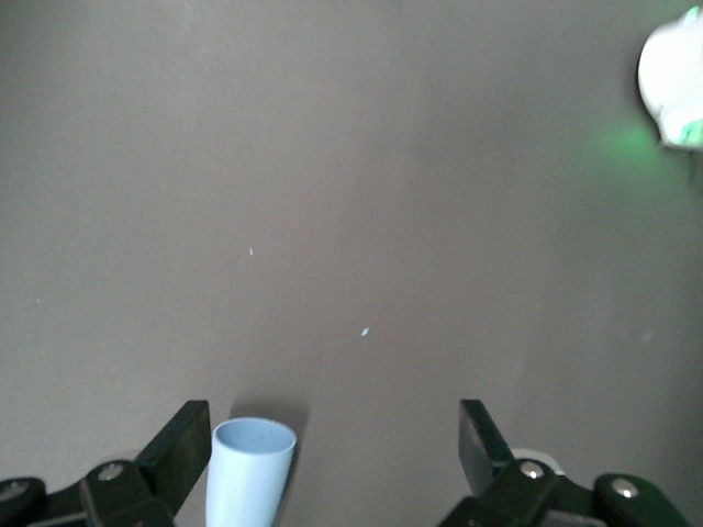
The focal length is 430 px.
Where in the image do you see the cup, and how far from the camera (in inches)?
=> 250,466, 15 inches
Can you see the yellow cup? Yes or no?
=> no
